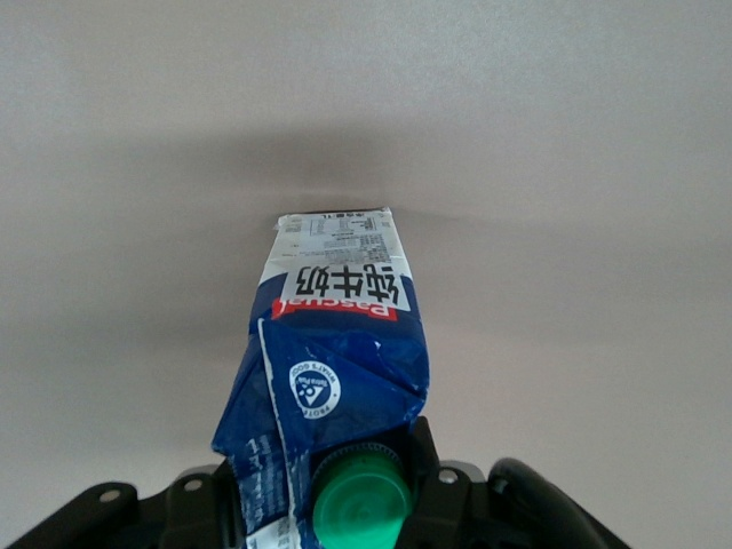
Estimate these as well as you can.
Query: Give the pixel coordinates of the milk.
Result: (337, 332)
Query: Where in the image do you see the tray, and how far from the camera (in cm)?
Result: I can't see the tray here.
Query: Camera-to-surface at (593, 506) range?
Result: 40.9 cm
